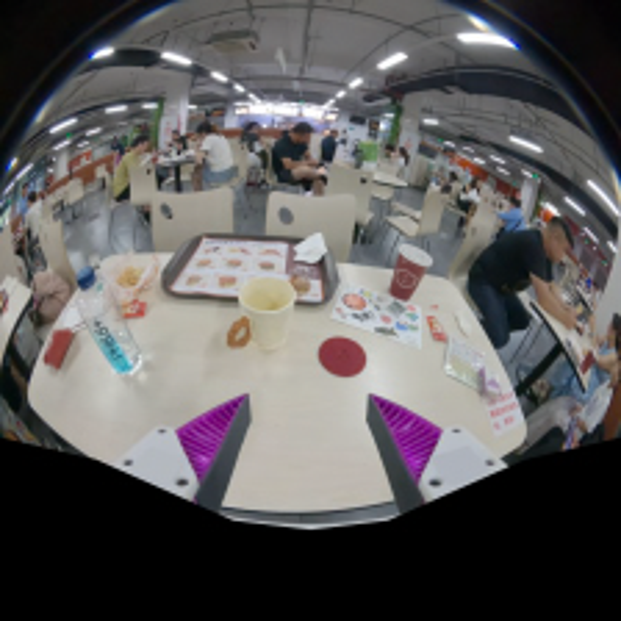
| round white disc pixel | No round white disc visible |
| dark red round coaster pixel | 342,356 |
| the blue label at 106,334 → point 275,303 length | 0.30 m |
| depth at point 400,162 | 3.92 m |
